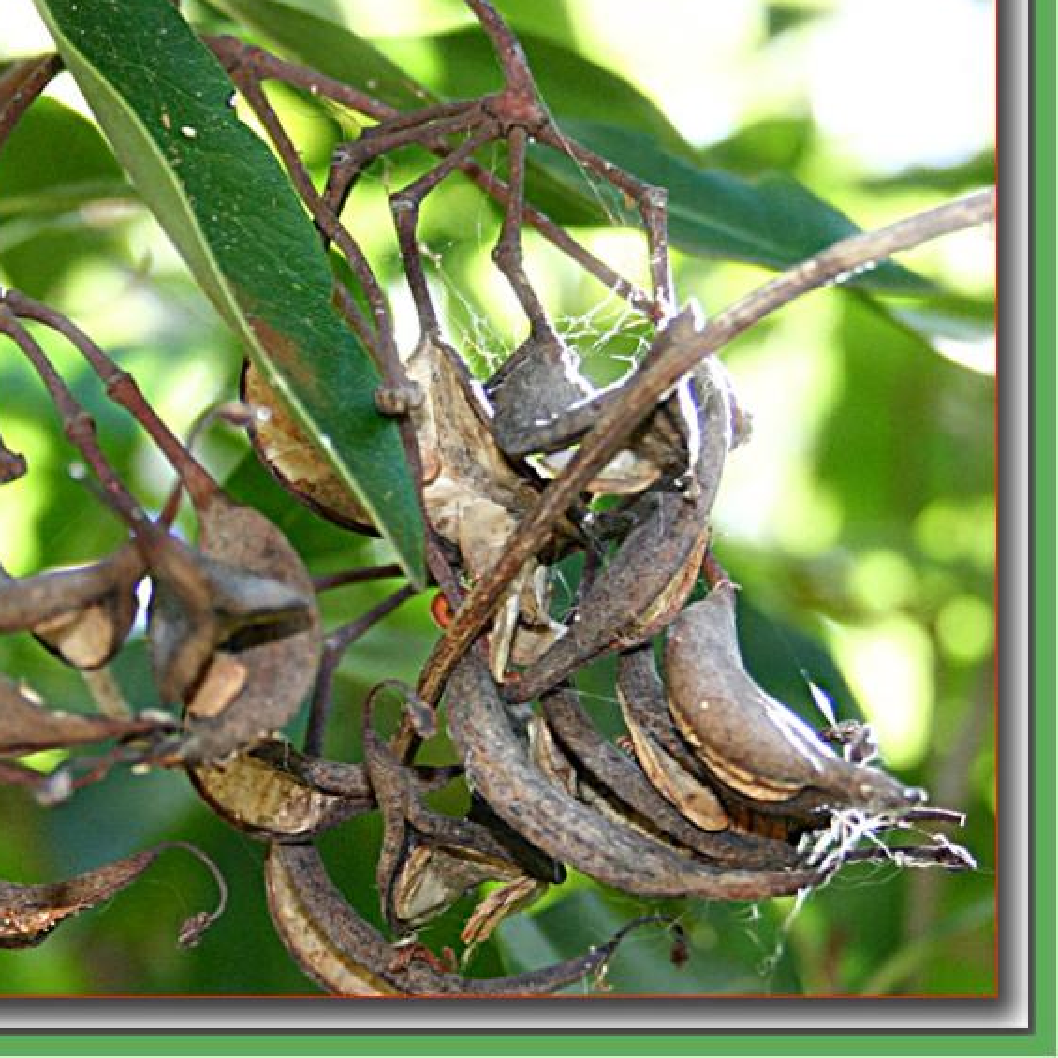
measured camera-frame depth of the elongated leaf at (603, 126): 686 mm
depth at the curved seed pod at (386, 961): 504 mm
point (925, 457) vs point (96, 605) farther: Point (925, 457)
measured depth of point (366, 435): 486 mm
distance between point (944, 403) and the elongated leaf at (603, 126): 274 mm
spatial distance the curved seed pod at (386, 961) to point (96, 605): 86 mm
